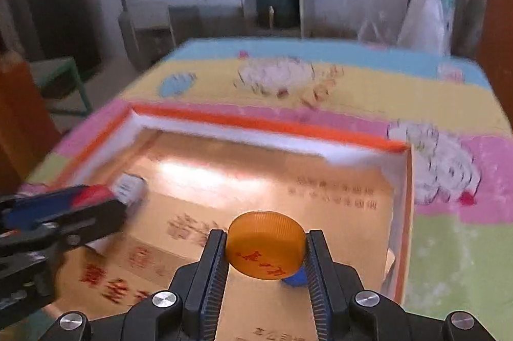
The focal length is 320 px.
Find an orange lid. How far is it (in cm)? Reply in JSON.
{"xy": [264, 242], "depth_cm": 10.4}
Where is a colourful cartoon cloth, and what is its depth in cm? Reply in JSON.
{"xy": [480, 244], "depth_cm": 20.2}
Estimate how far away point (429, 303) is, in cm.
17.5
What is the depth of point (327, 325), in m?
0.069
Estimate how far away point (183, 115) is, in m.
0.316
